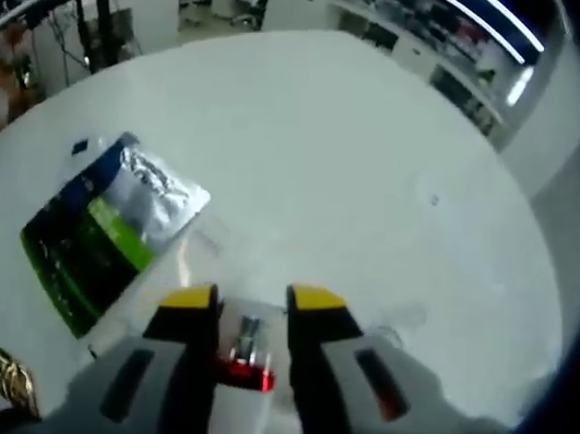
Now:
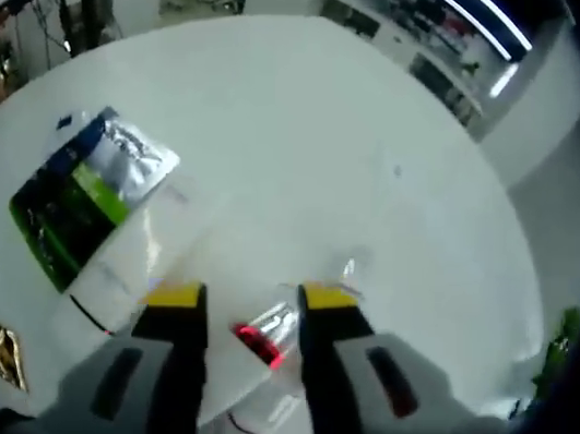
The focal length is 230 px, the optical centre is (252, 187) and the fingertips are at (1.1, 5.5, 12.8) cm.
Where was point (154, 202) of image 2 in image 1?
[184, 247]
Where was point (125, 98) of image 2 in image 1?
[143, 119]
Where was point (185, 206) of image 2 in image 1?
[217, 254]
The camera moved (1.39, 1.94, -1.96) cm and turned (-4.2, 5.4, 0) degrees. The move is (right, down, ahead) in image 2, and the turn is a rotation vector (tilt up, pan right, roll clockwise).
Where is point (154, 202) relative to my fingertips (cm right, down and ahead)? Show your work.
In image 1: (184, 247)
Lens distortion: too large to triangulate
Estimated depth: about 16.5 cm
Right of the camera: about -7.6 cm
Down from the camera: about 1.2 cm
From the fingertips = (right, down, depth) - fingertips = (-7.6, 1.2, 16.5) - (1.1, 5.5, 12.8) = (-8.7, -4.3, 3.7) cm
If I closed now, would that point be between the fingertips? no
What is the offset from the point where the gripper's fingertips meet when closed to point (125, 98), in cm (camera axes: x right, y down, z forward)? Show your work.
In image 1: (143, 119)
Lens distortion: too large to triangulate
Estimated depth: about 22.8 cm
Right of the camera: about -15.2 cm
Down from the camera: about -10.6 cm
From the fingertips = (right, down, depth) - fingertips = (-15.2, -10.6, 22.8) - (1.1, 5.5, 12.8) = (-16.3, -16.1, 10.0) cm
If I closed now, would that point be between the fingertips? no
